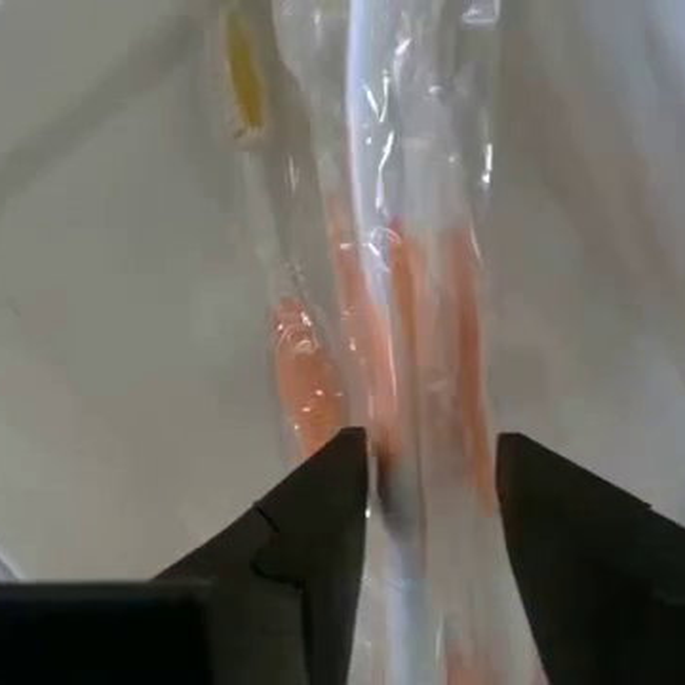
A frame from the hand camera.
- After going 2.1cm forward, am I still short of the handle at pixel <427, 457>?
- no
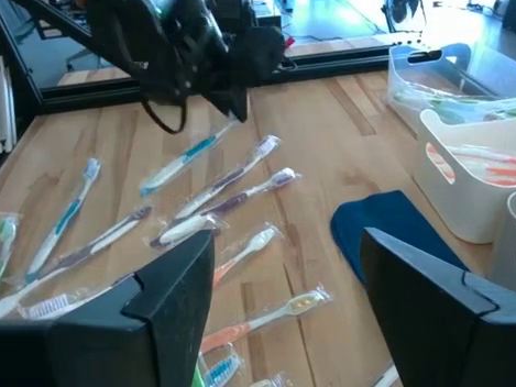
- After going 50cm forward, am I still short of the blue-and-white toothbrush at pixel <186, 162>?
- no
